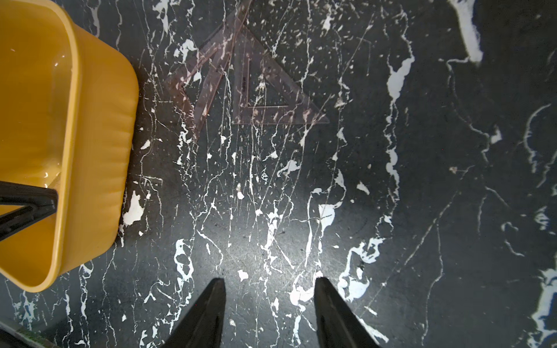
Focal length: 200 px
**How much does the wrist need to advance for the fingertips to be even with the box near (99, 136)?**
~11.5 cm.

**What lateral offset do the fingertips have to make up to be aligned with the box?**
Left 16.2 cm.

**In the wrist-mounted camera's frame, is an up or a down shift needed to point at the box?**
Up.

